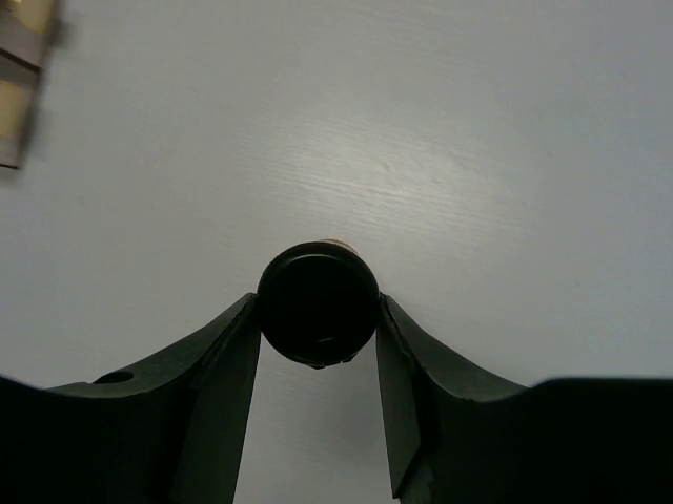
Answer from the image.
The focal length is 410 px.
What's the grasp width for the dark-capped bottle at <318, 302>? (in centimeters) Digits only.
4

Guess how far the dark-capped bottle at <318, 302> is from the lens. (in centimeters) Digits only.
13

